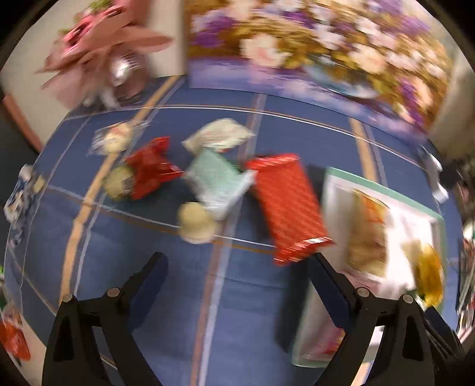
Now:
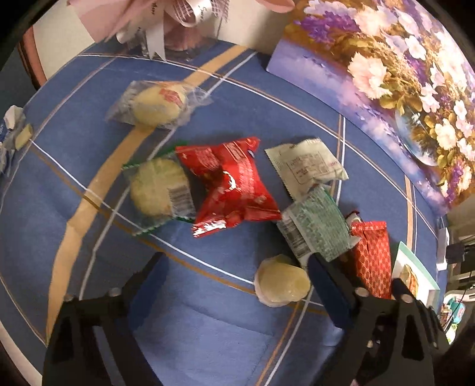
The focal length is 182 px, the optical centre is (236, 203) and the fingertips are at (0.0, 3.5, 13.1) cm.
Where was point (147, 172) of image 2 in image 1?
[111, 175]
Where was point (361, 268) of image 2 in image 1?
[268, 206]
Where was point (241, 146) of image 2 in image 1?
[149, 144]
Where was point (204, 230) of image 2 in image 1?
[137, 195]
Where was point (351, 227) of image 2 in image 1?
[244, 169]
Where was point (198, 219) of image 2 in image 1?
[134, 191]
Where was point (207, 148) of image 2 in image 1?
[136, 153]
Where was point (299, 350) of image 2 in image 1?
[238, 289]
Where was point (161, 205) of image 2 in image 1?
[118, 189]
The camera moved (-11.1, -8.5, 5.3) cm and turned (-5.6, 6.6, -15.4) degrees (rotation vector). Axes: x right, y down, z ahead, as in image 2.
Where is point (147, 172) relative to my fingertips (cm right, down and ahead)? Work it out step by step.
Same point in image 1: (111, 175)
Lens distortion: too large to triangulate
Estimated depth: about 13.8 cm
Right of the camera: about -7.5 cm
Down from the camera: about -2.6 cm
Offset = (right, down, depth) - fingertips = (-7.5, -2.6, 13.8) - (0.0, 3.5, 13.1) = (-7.5, -6.1, 0.7) cm
Between the fingers? no
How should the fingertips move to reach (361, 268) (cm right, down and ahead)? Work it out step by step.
Same point in image 1: (268, 206)
Lens distortion: too large to triangulate
Estimated depth: about 13.8 cm
Right of the camera: about 12.2 cm
Down from the camera: about 6.3 cm
Offset = (right, down, depth) - fingertips = (12.2, 6.3, 13.8) - (0.0, 3.5, 13.1) = (12.2, 2.8, 0.7) cm
Between the fingers? no
